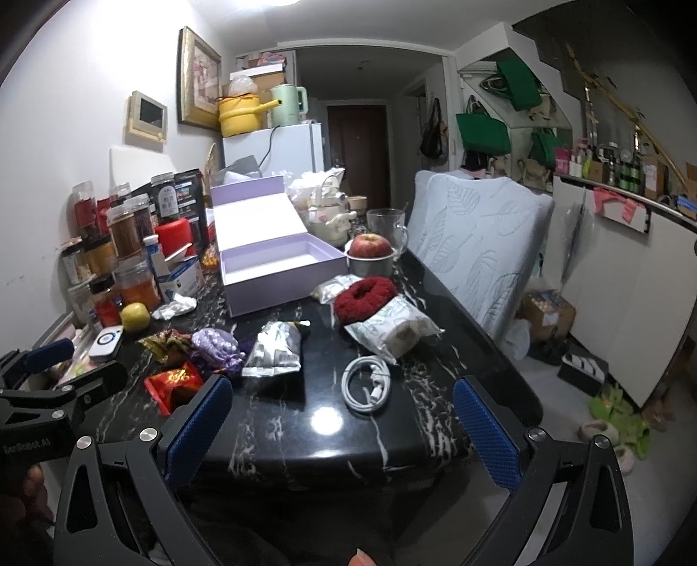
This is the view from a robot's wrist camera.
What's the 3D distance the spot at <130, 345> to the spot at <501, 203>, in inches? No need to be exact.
My estimate is 31 in.

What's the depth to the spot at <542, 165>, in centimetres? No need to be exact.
The depth is 172 cm.

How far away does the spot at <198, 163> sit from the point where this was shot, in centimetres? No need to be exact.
Approximately 101 cm.

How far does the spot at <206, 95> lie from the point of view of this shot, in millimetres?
I'd say 905 mm.

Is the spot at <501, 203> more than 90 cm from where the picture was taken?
nope

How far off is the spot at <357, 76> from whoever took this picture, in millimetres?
2258 mm or so.

